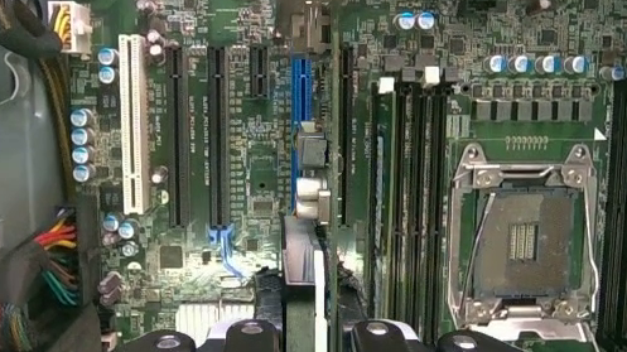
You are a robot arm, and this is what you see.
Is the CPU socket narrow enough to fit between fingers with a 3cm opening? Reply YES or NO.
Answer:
NO
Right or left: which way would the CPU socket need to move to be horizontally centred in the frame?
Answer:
left
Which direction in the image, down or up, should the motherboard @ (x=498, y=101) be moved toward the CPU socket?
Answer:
down
